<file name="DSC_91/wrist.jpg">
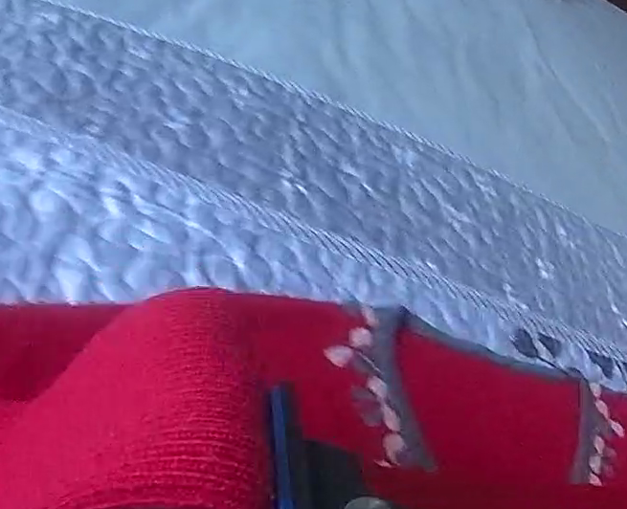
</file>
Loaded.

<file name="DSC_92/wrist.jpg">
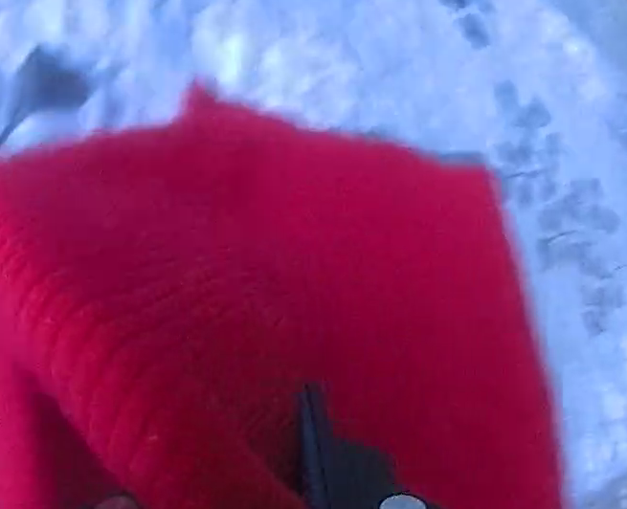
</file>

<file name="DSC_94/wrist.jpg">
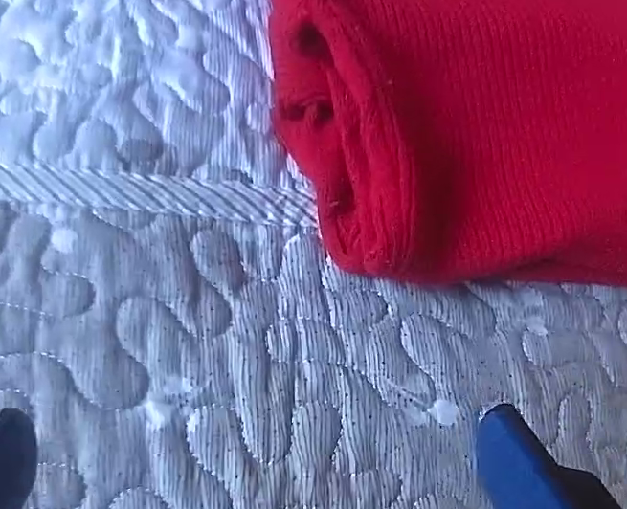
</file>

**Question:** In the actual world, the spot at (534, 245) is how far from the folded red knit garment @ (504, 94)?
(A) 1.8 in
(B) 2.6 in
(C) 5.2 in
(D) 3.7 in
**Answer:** B

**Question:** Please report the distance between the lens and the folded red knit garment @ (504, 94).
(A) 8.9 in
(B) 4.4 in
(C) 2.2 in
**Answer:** A

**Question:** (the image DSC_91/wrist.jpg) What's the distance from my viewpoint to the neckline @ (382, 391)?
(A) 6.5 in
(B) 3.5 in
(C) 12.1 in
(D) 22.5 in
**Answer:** C

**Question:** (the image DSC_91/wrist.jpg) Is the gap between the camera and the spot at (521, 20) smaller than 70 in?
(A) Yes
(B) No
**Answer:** A

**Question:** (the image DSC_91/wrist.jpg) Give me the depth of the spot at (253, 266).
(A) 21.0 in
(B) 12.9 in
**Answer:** B

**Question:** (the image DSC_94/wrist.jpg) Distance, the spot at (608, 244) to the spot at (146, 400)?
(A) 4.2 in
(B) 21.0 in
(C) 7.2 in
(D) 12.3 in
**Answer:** C

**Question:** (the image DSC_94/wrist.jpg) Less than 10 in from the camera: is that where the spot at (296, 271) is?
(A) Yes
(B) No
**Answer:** A

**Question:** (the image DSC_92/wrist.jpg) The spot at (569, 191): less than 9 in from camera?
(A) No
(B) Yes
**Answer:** A

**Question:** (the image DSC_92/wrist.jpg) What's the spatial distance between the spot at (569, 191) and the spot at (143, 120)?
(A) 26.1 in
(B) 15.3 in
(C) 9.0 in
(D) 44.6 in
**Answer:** B

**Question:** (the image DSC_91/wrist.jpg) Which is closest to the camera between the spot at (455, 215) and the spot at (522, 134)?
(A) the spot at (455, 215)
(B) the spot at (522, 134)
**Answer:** A

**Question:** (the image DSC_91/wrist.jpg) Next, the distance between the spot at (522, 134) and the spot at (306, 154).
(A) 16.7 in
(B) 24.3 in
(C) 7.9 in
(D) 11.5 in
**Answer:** D

